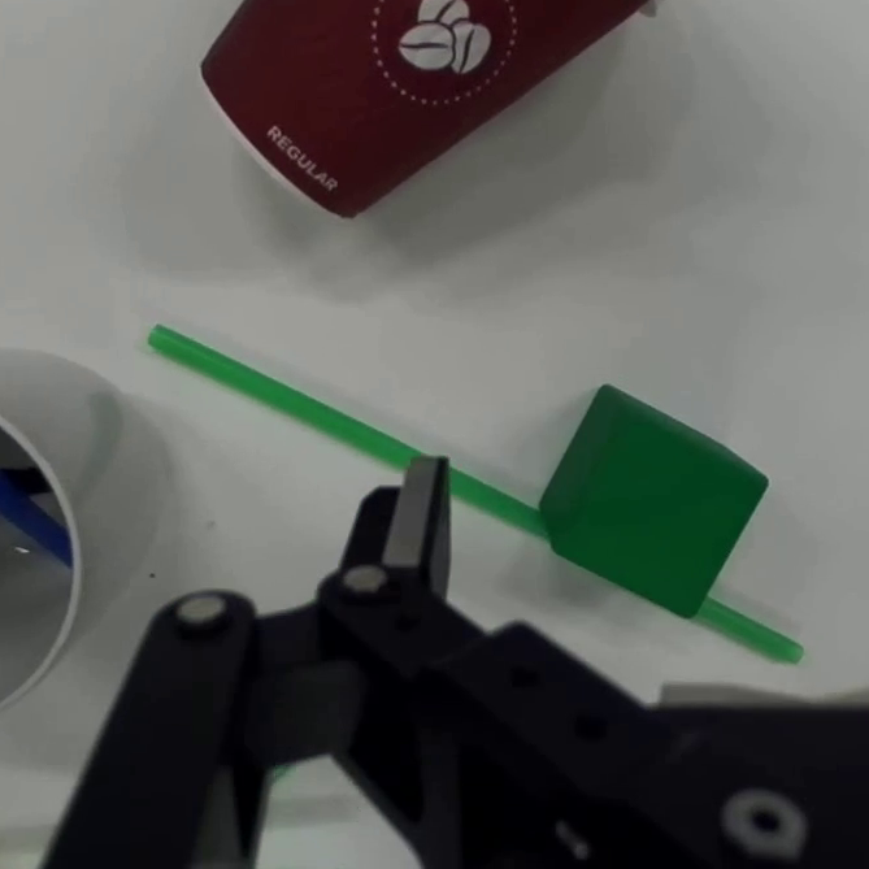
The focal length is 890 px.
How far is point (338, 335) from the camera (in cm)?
29.9
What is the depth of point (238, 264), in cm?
29.3
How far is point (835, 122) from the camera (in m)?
0.297
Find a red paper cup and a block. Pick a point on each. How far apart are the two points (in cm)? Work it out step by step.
Red paper cup: at (434, 52), depth ≈ 22.2 cm
Block: at (659, 507), depth ≈ 26.3 cm
Offset across the image ≈ 13.4 cm
Depth offset = 26.3 − 22.2 = 4.1 cm
Straight-line distance = √(offset across the image² + depth offset²) = √(13.4² + 4.1²) = 14.0 cm
